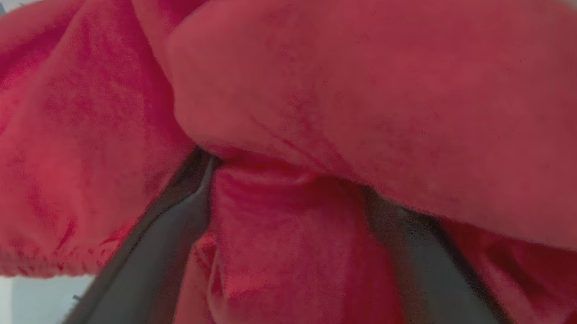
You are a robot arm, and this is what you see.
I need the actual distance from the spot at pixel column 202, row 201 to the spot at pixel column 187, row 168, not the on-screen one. about 0.011 metres
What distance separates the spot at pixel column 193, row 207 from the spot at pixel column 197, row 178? about 0.008 metres
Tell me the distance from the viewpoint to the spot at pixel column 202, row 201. about 0.083 metres
